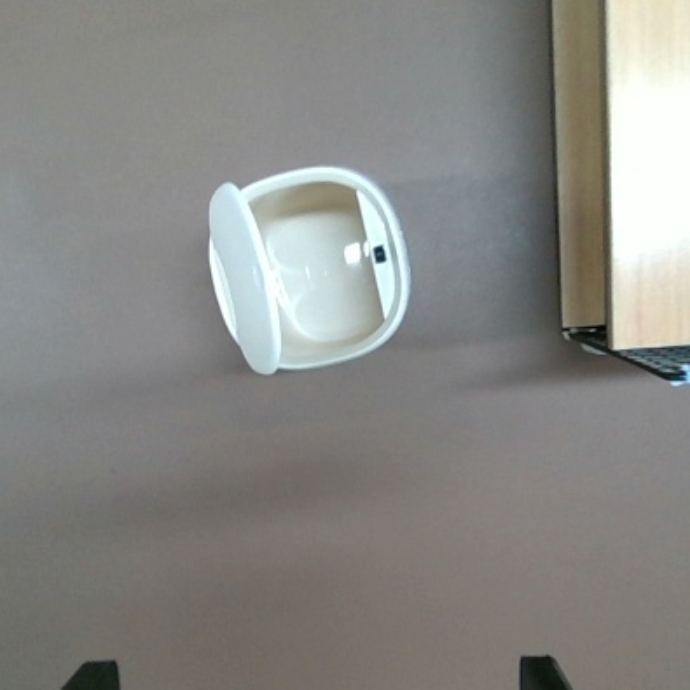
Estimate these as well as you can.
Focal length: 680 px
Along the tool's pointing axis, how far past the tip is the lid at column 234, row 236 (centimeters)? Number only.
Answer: 29.0
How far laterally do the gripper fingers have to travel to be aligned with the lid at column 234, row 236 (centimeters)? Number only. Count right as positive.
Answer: -7.7
